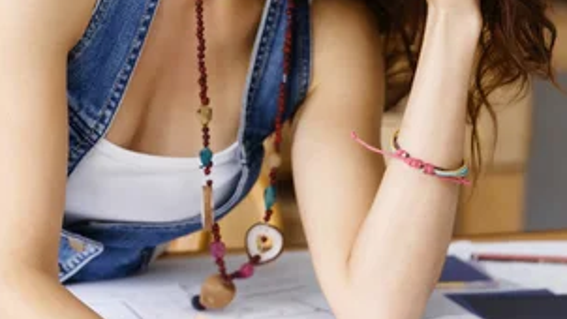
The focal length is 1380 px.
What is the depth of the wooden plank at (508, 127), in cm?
320.1
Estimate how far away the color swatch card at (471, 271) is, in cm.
174.8
